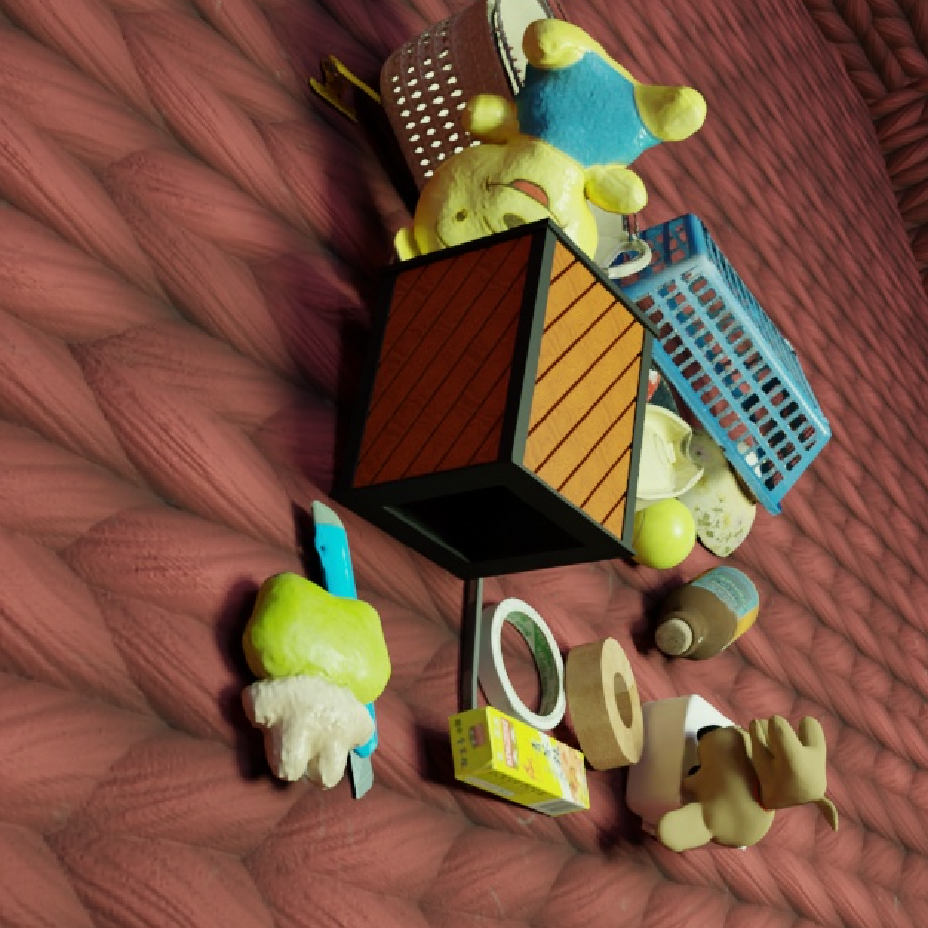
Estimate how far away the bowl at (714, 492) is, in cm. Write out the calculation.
Edge pixels: (691, 436), (750, 531)
True size ≈ 11.5 cm
Size in pixels = sqrt((750 - 691)^2 + (531 - 436)^2) = 112 px
Focal length ≈ 1360 px
Depth = focal length * true size / size in pixels = 1360 * 11.5 / 112 = 139.6 cm
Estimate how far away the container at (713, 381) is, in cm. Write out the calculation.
Edge pixels: (639, 233), (808, 466)
True size ≈ 28.2 cm
Size in pixels = sqrt((808 - 639)^2 + (466 - 233)^2) = 288 px
Depth = focal length * true size / size in pixels = 1360 * 28.2 / 288 = 133.2 cm
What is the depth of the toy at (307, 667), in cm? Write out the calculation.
Edge pixels: (293, 573), (293, 782)
True size ≈ 11.2 cm
Size in pixels = 782 - 573 = 209 px
Depth = focal length * true size / size in pixels = 1360 * 11.2 / 209 = 72.9 cm
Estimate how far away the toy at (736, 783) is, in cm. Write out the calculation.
Edge pixels: (658, 822), (838, 822)
True size ≈ 13.1 cm
Size in pixels = 838 - 658 = 180 px
Depth = focal length * true size / size in pixels = 1360 * 13.1 / 180 = 99.0 cm
